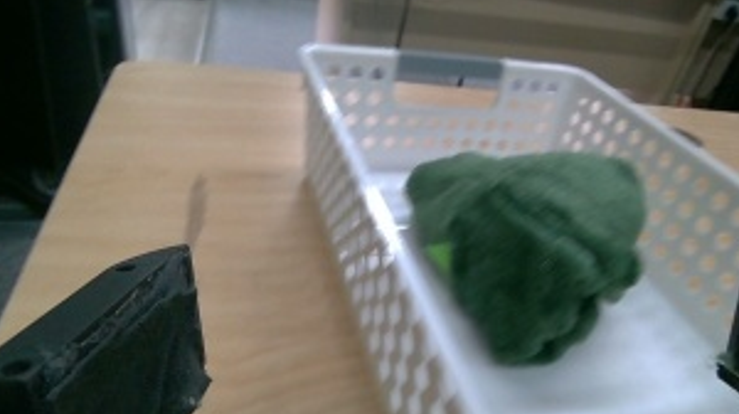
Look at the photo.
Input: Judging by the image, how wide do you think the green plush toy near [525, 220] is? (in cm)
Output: Just about 10.3 cm.
